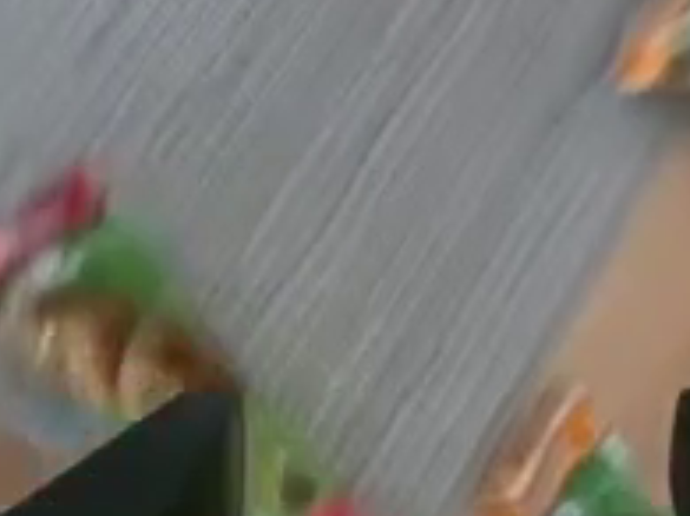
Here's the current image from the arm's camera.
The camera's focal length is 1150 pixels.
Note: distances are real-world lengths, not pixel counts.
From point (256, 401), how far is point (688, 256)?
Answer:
About 0.113 m
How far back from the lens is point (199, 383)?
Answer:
About 0.238 m
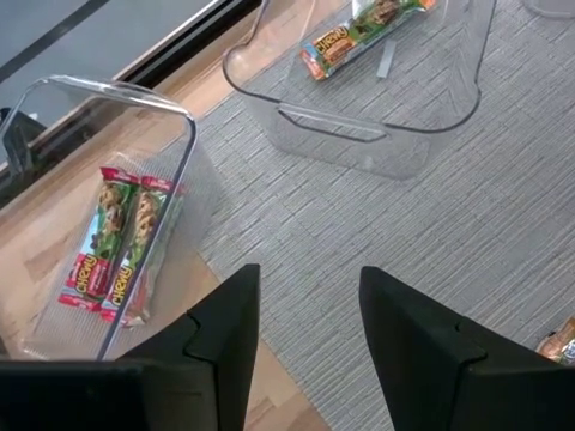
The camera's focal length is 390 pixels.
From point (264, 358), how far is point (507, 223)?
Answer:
About 0.224 m
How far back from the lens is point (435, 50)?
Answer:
About 0.366 m
